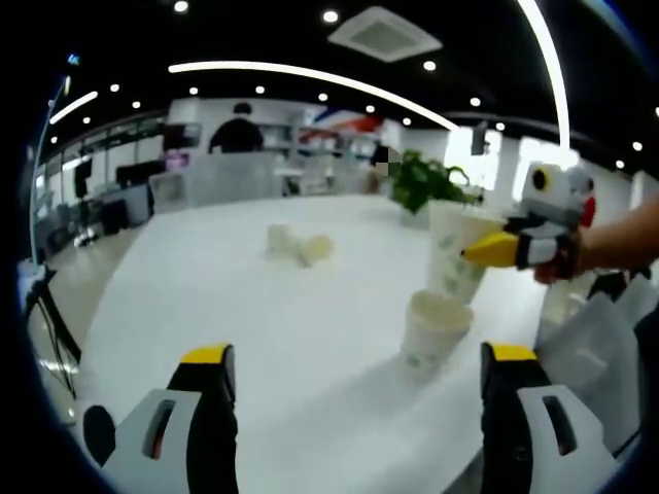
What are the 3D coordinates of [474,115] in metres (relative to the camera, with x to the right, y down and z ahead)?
(2.853, -3.221, 3.823)

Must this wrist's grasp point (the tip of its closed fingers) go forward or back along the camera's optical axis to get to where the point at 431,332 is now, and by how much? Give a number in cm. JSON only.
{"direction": "forward", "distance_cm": 6.5}

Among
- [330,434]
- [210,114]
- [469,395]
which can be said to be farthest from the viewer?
[210,114]

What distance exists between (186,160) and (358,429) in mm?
3292

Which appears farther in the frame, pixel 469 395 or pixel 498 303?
pixel 498 303

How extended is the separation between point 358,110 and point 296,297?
643.2cm

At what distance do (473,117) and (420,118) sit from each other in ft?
6.460

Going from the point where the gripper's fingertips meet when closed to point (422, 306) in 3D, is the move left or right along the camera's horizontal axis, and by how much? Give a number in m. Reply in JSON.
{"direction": "right", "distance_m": 0.076}

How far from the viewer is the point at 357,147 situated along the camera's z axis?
5.771m

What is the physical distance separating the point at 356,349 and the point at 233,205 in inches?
37.73

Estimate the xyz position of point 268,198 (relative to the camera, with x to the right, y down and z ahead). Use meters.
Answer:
(-0.454, -0.297, 1.098)

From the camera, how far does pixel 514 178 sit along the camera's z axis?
4.103 m

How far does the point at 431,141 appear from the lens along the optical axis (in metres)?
5.620

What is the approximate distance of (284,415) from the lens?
0.558ft

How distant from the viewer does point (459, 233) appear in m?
0.158

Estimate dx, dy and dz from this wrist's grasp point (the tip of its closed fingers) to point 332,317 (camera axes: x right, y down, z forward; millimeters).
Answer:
(-29, 49, 203)

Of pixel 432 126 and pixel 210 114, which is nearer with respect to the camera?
pixel 210 114

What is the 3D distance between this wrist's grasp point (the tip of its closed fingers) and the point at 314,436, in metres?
0.132

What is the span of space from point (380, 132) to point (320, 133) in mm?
1983

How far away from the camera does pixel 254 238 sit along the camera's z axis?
0.585 metres

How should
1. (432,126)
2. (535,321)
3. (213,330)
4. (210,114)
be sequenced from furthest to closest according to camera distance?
(432,126), (210,114), (535,321), (213,330)

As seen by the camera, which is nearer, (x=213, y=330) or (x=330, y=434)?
(x=330, y=434)

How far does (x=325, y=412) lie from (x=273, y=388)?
0.209ft

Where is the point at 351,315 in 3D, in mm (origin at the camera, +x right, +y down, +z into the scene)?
(-1, 98, 336)

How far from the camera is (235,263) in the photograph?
1.438 ft

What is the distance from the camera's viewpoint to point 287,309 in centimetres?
33.0

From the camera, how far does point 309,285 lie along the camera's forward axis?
0.401m
